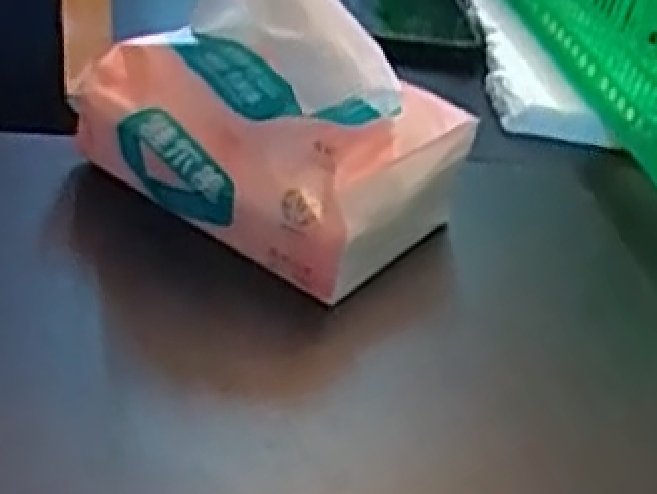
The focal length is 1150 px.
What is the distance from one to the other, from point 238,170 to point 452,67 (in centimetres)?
24.4

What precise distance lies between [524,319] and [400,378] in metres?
0.07

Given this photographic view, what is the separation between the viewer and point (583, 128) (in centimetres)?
58.3

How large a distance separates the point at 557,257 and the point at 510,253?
0.02m

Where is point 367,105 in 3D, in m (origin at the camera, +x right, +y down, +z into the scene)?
(0.015, -0.053, 0.437)

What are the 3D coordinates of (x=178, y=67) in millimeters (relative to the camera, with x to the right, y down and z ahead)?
(-59, -71, 455)

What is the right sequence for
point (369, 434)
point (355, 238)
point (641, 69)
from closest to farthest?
point (369, 434) < point (355, 238) < point (641, 69)

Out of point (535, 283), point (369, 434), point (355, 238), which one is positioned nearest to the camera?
point (369, 434)

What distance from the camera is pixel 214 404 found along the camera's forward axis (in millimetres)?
382

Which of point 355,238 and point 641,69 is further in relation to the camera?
point 641,69

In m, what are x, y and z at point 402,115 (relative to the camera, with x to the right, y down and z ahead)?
(0.028, -0.050, 0.445)

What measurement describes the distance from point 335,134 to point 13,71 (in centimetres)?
65.5

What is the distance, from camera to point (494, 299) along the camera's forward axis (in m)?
0.47

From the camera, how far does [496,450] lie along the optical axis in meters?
0.39

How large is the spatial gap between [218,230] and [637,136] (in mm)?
232

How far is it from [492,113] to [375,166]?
183 mm

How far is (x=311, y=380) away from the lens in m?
0.40

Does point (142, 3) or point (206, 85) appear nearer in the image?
point (206, 85)

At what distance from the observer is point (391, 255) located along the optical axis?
0.46 metres

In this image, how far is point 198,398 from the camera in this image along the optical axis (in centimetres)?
38.4

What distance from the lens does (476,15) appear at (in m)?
0.67

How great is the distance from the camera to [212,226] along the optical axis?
17.42 inches
